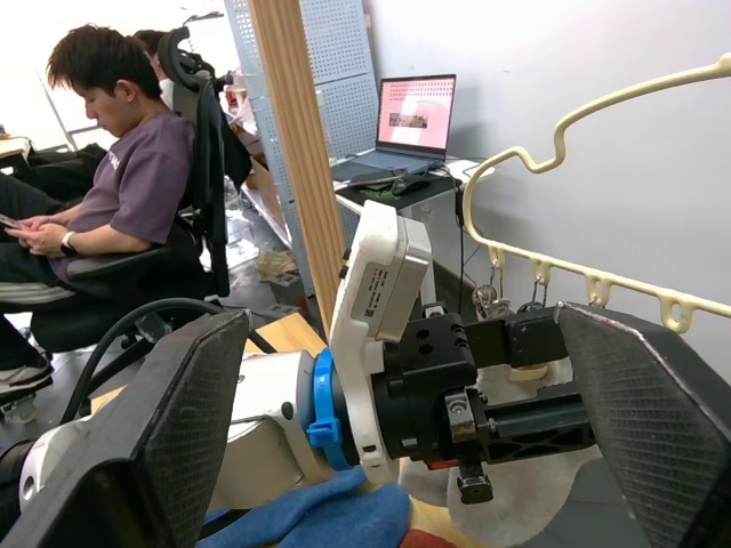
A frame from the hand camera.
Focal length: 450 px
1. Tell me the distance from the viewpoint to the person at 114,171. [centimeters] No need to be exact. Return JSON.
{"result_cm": 110}
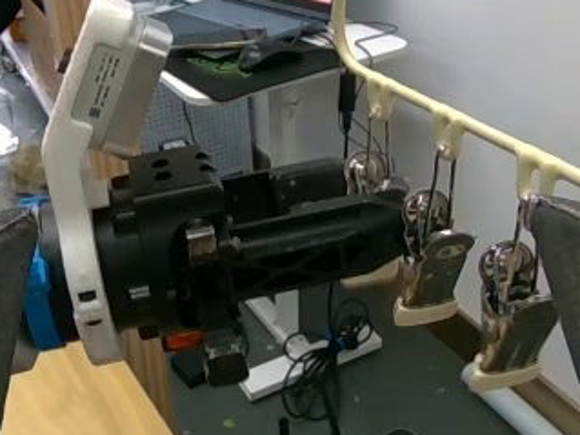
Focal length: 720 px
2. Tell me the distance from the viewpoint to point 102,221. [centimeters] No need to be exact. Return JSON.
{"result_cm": 22}
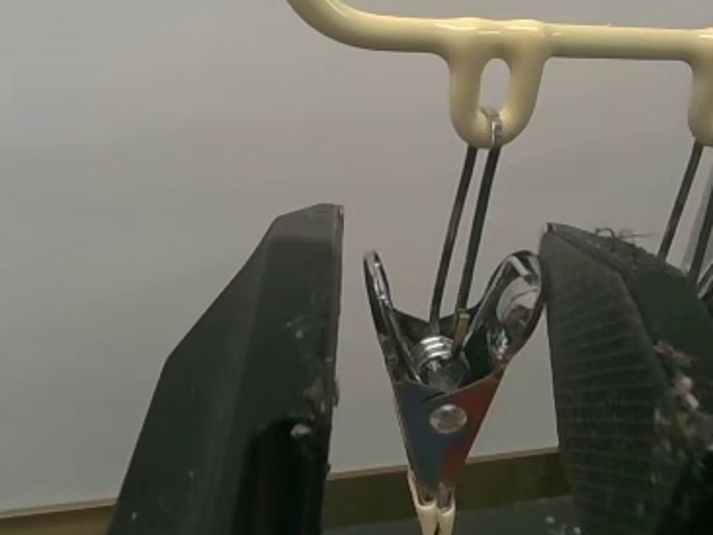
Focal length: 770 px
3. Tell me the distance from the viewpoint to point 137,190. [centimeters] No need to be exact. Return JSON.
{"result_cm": 59}
